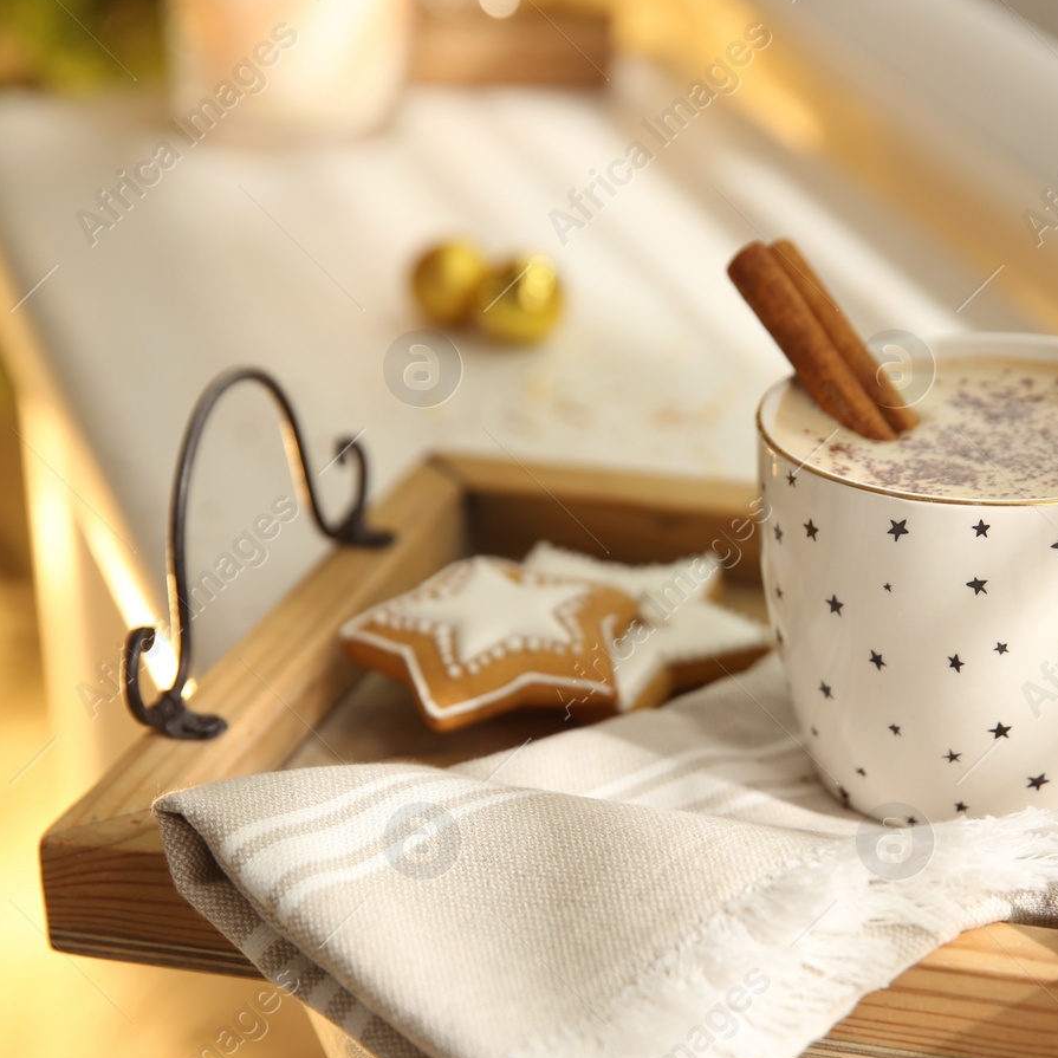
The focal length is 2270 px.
Tell me the distance from the camera to the white ceramic mug near (1014, 612). (Unit: inches)
18

